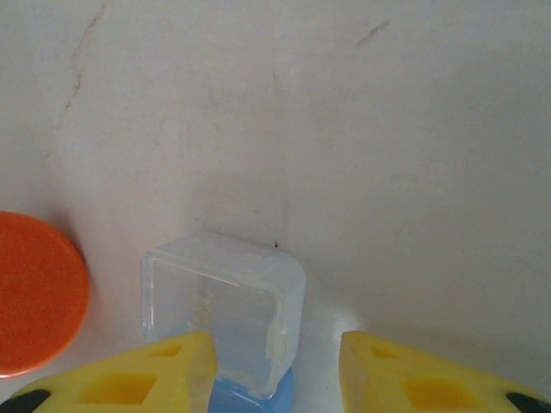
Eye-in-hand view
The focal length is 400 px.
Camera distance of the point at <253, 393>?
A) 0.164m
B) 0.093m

B

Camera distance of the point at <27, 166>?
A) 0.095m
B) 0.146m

B

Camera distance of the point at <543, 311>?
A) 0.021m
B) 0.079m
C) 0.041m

B

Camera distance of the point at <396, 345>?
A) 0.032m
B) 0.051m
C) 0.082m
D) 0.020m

C

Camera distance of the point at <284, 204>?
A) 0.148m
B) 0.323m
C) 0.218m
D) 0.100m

D

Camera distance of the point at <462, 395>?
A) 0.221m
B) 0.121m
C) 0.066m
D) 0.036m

C

